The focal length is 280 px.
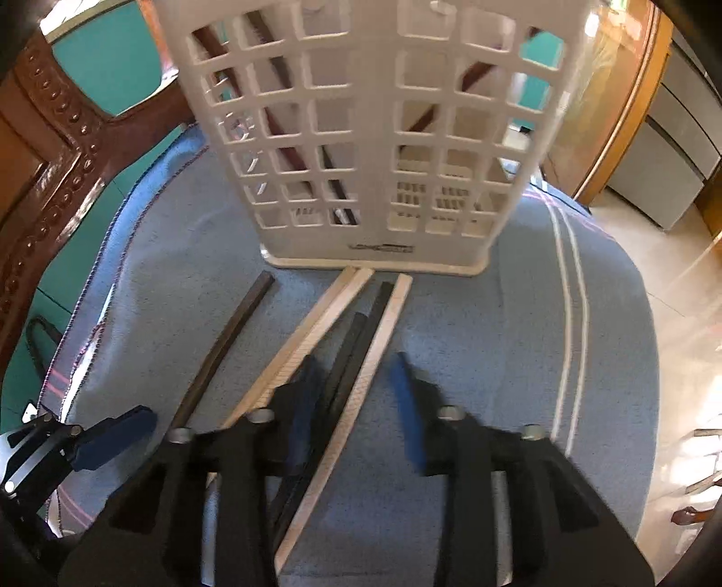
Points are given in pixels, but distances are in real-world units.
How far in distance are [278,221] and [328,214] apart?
0.088ft

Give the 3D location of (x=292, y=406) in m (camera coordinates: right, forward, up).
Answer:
(-0.020, 0.081, -0.035)

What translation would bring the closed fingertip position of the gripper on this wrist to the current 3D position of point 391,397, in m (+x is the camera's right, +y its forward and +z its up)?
(0.014, -0.012, -0.010)

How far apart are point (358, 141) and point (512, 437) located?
10.5 cm

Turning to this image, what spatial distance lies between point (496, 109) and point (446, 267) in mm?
91

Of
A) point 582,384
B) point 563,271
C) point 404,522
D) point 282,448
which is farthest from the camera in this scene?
point 563,271

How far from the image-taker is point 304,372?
0.330 feet

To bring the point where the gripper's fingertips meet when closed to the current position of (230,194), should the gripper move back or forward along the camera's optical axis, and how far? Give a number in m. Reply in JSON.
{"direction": "forward", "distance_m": 0.042}

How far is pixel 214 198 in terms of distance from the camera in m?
0.168

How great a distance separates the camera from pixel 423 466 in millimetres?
60

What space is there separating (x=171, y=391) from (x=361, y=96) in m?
0.153

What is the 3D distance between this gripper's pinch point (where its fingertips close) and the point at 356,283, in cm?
4.3

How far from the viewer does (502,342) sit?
0.414 feet

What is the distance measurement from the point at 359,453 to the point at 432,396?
46mm

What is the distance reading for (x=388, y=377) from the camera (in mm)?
121

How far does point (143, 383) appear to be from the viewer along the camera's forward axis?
0.370 feet

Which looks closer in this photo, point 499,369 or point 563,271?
point 499,369

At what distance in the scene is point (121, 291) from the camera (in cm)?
13.1

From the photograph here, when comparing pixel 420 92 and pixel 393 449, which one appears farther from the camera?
pixel 393 449

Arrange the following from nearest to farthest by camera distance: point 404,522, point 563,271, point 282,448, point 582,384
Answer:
point 282,448 → point 404,522 → point 582,384 → point 563,271

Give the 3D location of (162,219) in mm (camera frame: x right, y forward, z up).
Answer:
(-136, 154, 52)

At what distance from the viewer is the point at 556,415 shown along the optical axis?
0.341ft

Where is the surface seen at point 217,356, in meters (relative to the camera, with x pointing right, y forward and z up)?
(-0.069, 0.121, -0.031)

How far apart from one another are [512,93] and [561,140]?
1.160 m

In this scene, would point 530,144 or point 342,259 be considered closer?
point 530,144

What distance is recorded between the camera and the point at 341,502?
0.093 meters

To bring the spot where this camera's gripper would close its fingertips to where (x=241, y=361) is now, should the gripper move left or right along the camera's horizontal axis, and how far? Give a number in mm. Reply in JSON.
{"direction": "left", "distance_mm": 57}
